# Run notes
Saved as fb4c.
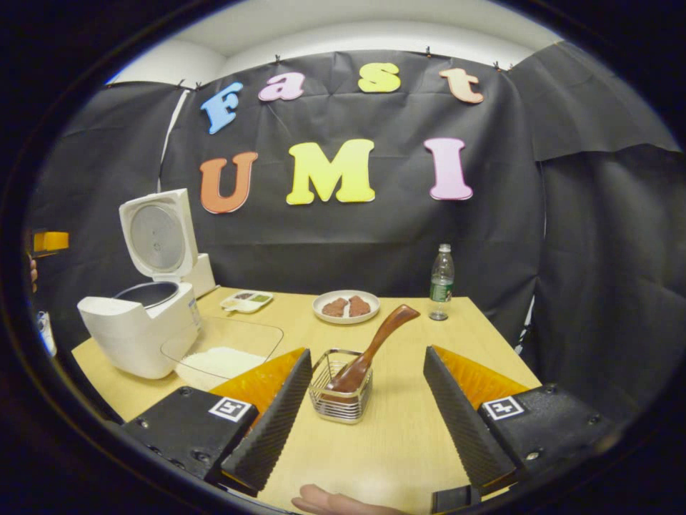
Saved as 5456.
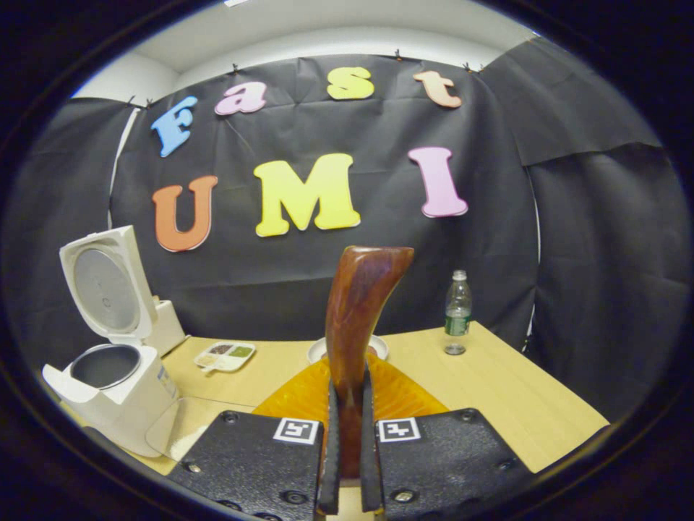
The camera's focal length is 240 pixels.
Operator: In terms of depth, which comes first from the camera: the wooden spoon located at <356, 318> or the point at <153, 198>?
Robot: the wooden spoon located at <356, 318>
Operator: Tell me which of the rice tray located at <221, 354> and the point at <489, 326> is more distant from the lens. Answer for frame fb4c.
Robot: the point at <489, 326>
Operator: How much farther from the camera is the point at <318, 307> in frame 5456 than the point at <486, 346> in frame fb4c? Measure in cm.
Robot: 34.2 cm
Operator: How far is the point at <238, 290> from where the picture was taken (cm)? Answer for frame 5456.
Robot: 72.9 cm
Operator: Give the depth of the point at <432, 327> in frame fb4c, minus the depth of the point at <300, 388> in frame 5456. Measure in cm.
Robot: 43.8 cm
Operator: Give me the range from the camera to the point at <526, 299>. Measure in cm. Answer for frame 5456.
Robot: 77.4 cm
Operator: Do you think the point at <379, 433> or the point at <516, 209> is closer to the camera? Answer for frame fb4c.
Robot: the point at <379, 433>
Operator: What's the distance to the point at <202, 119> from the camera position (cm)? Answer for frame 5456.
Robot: 67.1 cm
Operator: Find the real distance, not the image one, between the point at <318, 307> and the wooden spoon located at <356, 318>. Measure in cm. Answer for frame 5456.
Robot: 69.3 cm
